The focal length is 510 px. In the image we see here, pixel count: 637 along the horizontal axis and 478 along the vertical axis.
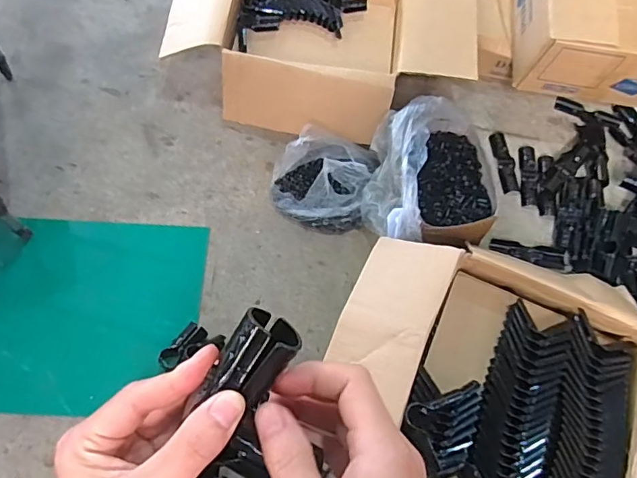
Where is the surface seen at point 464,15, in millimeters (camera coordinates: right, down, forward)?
(258, -399, 920)

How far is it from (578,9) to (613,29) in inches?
2.50

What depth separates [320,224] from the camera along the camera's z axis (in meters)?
0.87

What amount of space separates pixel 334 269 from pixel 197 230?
0.24 meters

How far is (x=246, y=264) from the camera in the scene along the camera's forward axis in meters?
0.86

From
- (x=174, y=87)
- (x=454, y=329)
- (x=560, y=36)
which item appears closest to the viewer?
(x=454, y=329)

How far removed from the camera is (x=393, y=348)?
0.69 metres

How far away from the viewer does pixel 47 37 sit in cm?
103.1

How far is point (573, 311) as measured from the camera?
2.545 ft

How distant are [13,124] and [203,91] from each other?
14.36 inches

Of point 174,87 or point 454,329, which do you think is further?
point 174,87

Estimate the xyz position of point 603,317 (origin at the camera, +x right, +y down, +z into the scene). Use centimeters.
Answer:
(40.8, 11.2, 75.8)

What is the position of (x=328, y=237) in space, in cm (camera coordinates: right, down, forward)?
(1.6, -0.3, 89.0)

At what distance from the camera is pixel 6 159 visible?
0.90 metres

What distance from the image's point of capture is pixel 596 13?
2.773 feet

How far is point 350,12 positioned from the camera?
998mm

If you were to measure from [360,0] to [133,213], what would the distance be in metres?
0.60

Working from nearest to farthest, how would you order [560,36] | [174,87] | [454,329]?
[454,329] → [560,36] → [174,87]

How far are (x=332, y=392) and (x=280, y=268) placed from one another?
0.59 m

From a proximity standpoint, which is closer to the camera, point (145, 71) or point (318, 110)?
point (318, 110)

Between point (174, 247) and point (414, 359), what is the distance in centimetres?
43.4

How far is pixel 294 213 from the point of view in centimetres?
87.6

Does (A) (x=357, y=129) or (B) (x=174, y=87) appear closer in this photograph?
(A) (x=357, y=129)
